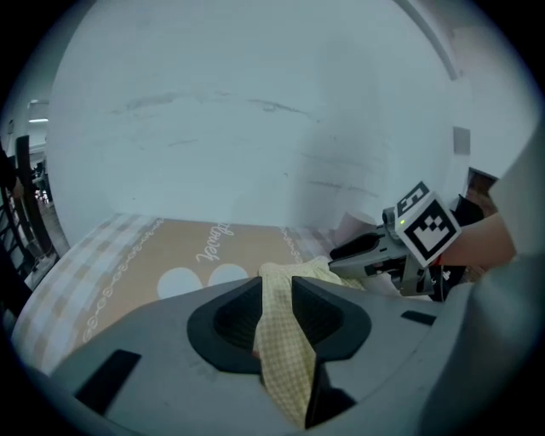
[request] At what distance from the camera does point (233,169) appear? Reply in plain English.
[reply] 26.2cm or so.
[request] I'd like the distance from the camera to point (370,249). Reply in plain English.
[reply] 15.8cm from the camera.
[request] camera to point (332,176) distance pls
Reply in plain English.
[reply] It's 31.6cm away.
